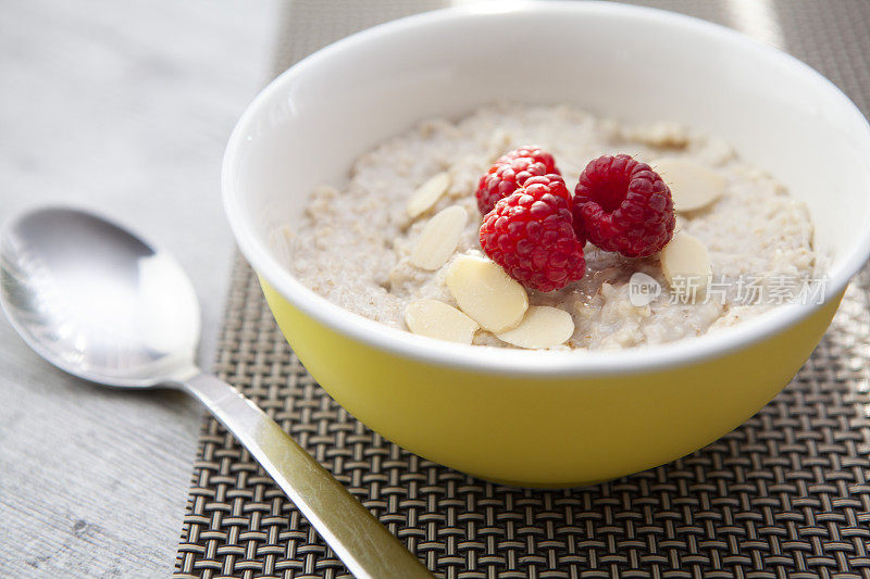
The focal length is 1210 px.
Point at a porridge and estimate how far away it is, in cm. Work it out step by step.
Position in the image: (592, 307)
Edges: (278, 234), (809, 238)
Size in the image = √((809 - 278)² + (238 - 234)²) = 531 px
Actual size ≈ 11.5 cm
Distance = focal length · actual size / size in the image = 1210 · 11.5 / 531 = 26.2 cm
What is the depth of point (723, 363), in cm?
21.2
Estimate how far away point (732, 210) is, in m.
0.272
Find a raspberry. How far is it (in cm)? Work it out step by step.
Position in the image: (535, 235)
Edges: (525, 180), (550, 290)
Size in the image = √((550 - 525)² + (290 - 180)²) = 113 px
Actual size ≈ 2.2 cm
Distance = focal length · actual size / size in the image = 1210 · 2.2 / 113 = 23.6 cm
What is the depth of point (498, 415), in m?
0.215
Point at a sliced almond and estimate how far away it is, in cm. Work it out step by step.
Position in the image: (541, 328)
Edges: (498, 338), (573, 321)
Size in the image = √((573 - 498)² + (338 - 321)²) = 77 px
Actual size ≈ 1.5 cm
Distance = focal length · actual size / size in the image = 1210 · 1.5 / 77 = 23.6 cm
